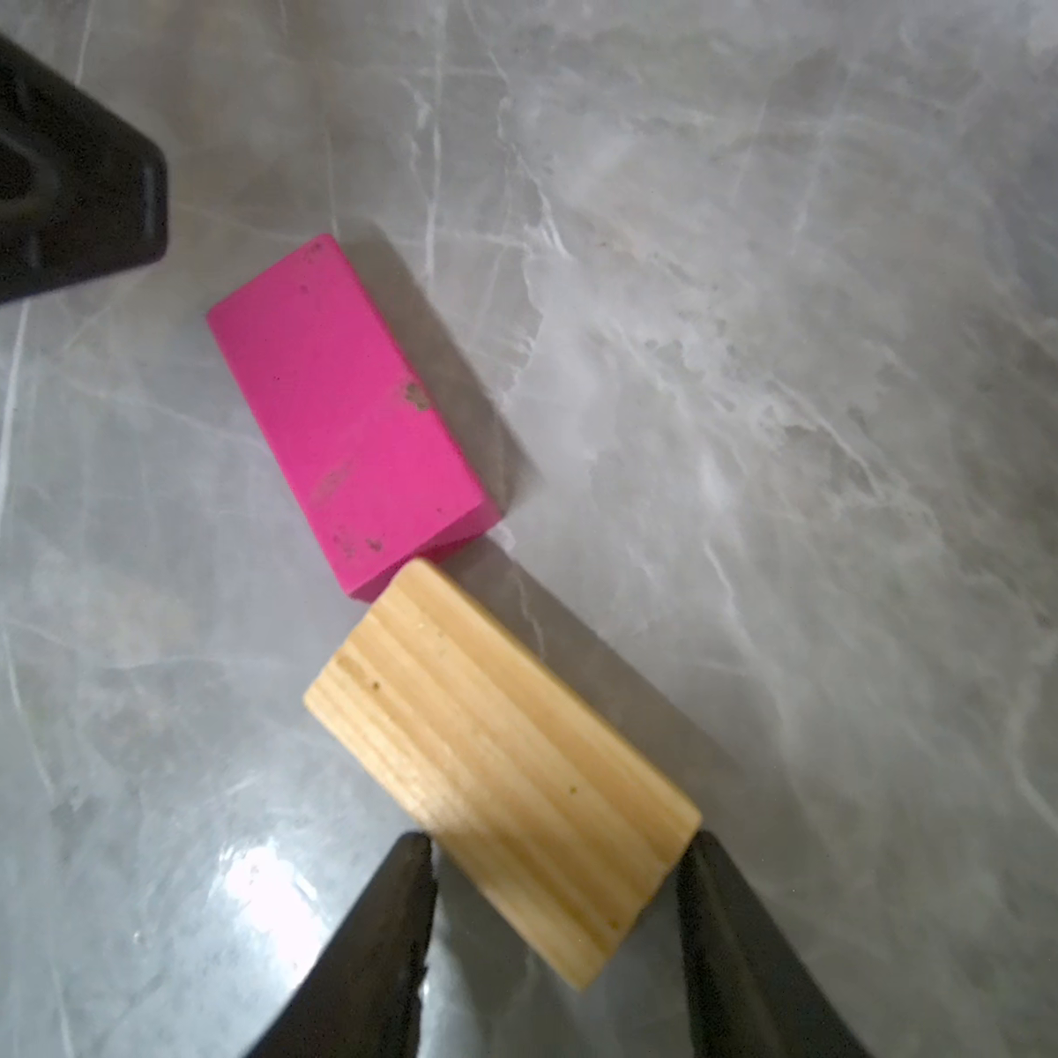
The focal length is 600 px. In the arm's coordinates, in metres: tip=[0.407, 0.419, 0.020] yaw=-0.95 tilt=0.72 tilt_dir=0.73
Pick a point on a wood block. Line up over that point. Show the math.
Wood block: pixel (547, 806)
Where the gripper would land: (560, 866)
Error right in the picture ~ -0.001 m
Error up in the picture ~ 0.009 m
Picture right, in the arm's axes = (cos(yaw), sin(yaw)) = (cos(-0.95), sin(-0.95)) = (0.582, -0.813)
Picture up, in the arm's axes = (-sin(yaw), cos(yaw)) = (0.813, 0.582)
Move = error right * picture right + error up * picture up = -0.001 * (0.582, -0.813) + 0.009 * (0.813, 0.582) = (0.007, 0.006) m
Target = tip + move = (0.407, 0.419) + (0.007, 0.006) = (0.414, 0.425) m
Distance to move = sqrt(0.007**2 + 0.006**2) = 0.009 m
Already lined up (within 0.02 m)? 0.009 < 0.02, so yes
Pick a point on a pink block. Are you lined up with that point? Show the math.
Pink block: pixel (382, 479)
Where the gripper would land: (560, 866)
Error right in the picture ~ -0.030 m
Error up in the picture ~ 0.058 m
Picture right, in the arm's axes = (cos(yaw), sin(yaw)) = (cos(-0.95), sin(-0.95)) = (0.582, -0.813)
Picture up, in the arm's axes = (-sin(yaw), cos(yaw)) = (0.813, 0.582)
Move = error right * picture right + error up * picture up = -0.030 * (0.582, -0.813) + 0.058 * (0.813, 0.582) = (0.030, 0.058) m
Target = tip + move = (0.407, 0.419) + (0.030, 0.058) = (0.437, 0.477) m
Distance to move = sqrt(0.030**2 + 0.058**2) = 0.065 m
Lined up (within 0.02 m)? 0.065 >= 0.02, so no
